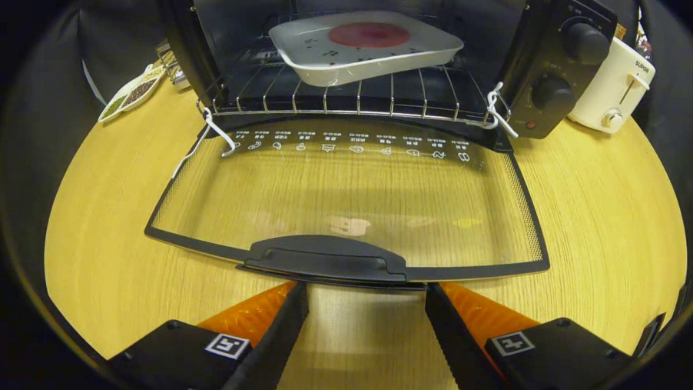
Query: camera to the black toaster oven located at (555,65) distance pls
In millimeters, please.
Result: Roughly 108 millimeters.
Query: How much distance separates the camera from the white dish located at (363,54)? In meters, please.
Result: 0.186 meters, roughly.
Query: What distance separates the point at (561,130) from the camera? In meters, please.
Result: Roughly 0.216 meters.
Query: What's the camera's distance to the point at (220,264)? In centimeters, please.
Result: Somewhere near 16.8 centimeters.
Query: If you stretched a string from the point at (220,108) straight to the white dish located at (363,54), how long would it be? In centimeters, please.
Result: About 14.9 centimeters, straight-line.
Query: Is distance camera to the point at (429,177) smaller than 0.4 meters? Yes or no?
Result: Yes.
